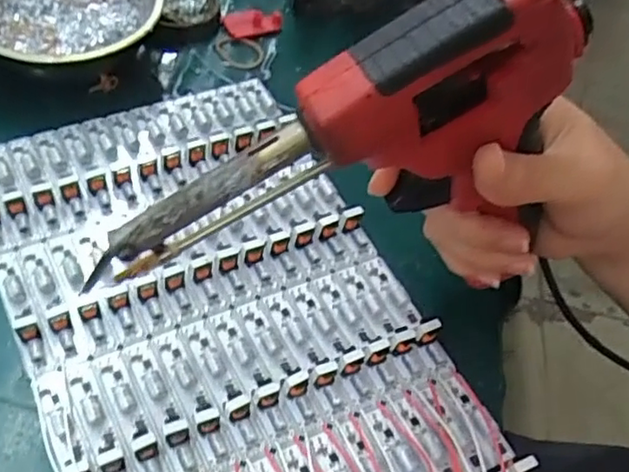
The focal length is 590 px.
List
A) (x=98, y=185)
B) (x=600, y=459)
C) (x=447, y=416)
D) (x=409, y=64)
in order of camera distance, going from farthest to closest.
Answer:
(x=600, y=459), (x=98, y=185), (x=447, y=416), (x=409, y=64)

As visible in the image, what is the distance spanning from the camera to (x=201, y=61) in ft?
1.347

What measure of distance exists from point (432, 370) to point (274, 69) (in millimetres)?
227

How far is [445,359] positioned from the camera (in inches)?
12.02

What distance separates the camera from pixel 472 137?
237 millimetres

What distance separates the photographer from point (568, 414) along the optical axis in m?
1.081

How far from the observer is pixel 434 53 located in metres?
0.206

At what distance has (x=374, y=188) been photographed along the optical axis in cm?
26.1

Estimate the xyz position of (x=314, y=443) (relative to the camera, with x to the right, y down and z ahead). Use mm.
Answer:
(-1, 96, 263)

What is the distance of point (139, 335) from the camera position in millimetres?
277

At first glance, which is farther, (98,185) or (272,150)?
(98,185)

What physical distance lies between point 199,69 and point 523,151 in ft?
0.760

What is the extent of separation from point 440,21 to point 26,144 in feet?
0.792

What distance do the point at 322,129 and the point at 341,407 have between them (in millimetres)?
134

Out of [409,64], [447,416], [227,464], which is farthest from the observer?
[447,416]

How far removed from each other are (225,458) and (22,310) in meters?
0.124

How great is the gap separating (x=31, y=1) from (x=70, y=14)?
0.098 feet

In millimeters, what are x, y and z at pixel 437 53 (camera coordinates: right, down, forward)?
(36, -54, 206)

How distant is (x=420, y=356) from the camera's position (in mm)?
304

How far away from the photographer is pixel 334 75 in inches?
8.41

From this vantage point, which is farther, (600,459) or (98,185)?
(600,459)

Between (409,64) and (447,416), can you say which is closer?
(409,64)

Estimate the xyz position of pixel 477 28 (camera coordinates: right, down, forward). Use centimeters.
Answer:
(4.7, -6.1, 20.6)
